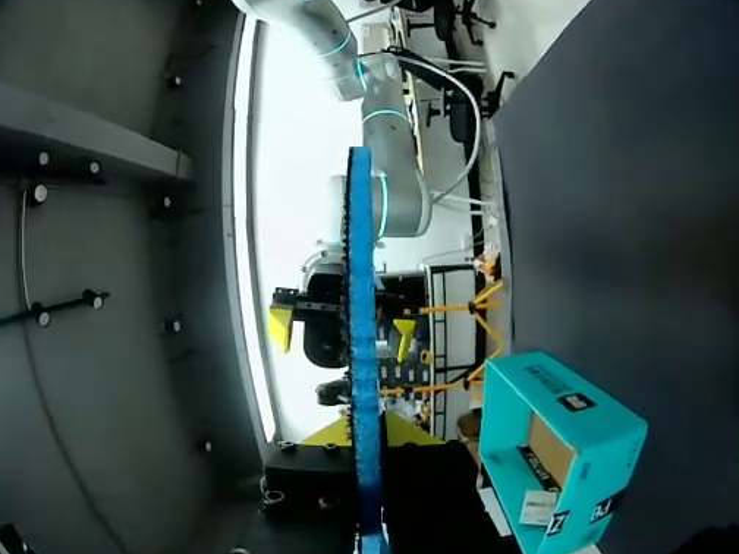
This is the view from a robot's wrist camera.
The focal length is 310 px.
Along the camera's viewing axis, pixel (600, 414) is 0.35 m out.
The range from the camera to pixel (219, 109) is 2.80 m.
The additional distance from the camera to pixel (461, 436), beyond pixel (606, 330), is 2.59 m.
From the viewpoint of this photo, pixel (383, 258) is 3.23 m away.
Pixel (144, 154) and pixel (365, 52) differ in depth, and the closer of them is pixel (144, 154).
